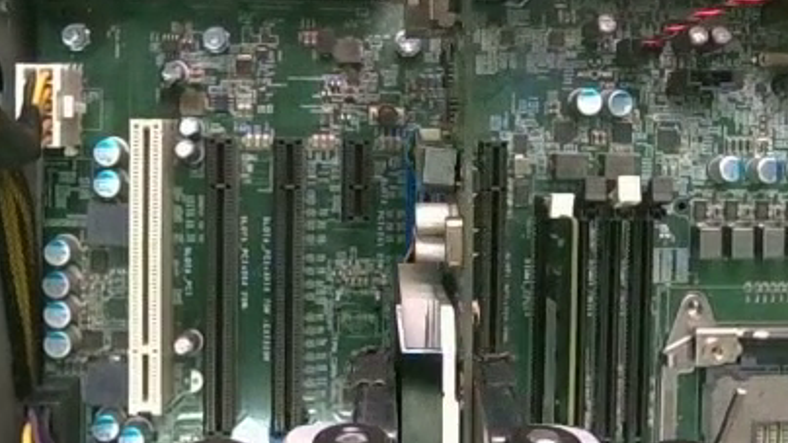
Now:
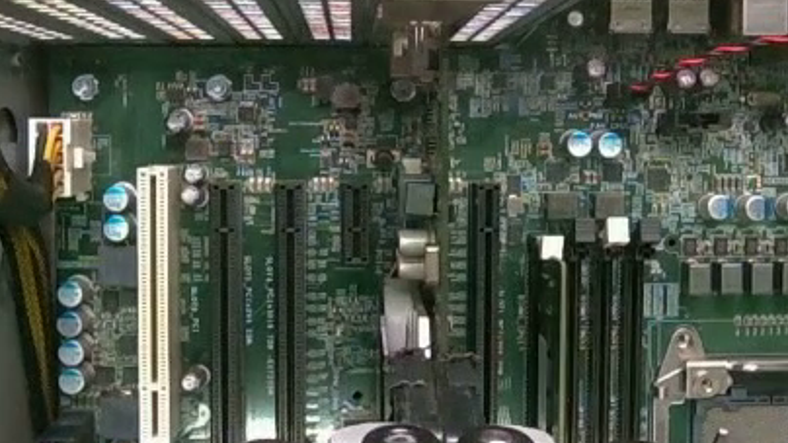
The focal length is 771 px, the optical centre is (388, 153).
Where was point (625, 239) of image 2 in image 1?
[636, 198]
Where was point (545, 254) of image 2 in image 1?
[554, 213]
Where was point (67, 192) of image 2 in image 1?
[56, 142]
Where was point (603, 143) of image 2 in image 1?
[613, 101]
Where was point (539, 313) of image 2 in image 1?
[547, 275]
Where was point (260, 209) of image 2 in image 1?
[257, 167]
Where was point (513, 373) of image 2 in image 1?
[519, 340]
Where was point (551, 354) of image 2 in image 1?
[559, 316]
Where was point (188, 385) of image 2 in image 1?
[180, 349]
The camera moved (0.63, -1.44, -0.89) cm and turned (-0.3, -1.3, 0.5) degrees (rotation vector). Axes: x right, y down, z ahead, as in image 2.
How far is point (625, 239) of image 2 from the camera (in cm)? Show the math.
Same point in image 1: (636, 198)
Lens distortion: small
Without the rotation = (636, 198) rotated by (0.3, 1.3, -0.5) degrees = (656, 192)
Disparity in y = 192 - 239 = -47 px
Pixels from centre = 192 - 153 = 39 px
Depth = (focal length × move down - pixels from centre × move ahead) / disparity = (771 × (-1.44) - 39 × (-0.89)) / (-47) = (-1110.24 - (-34.71)) / (-47) = -1075.53 / (-47) = 22.9 cm
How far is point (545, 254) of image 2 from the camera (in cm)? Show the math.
Same point in image 1: (554, 213)
Lens distortion: small
Without the rotation = (554, 213) rotated by (0.3, 1.3, -0.5) degrees = (573, 208)
Disparity in y = 208 - 254 = -46 px
Pixels from centre = 208 - 153 = 55 px
Depth = (focal length × move down - pixels from centre × move ahead) / disparity = (771 × (-1.44) - 55 × (-0.89)) / (-46) = (-1110.24 - (-48.95)) / (-46) = -1061.29 / (-46) = 23.1 cm
